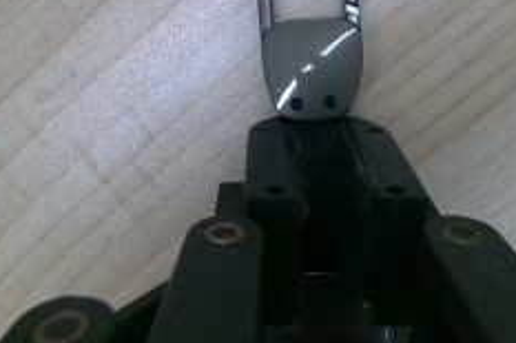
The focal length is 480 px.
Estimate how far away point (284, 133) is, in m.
0.088
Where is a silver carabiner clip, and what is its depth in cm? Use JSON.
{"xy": [313, 47], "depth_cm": 8.3}
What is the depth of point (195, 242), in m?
0.070
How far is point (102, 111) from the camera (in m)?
0.113
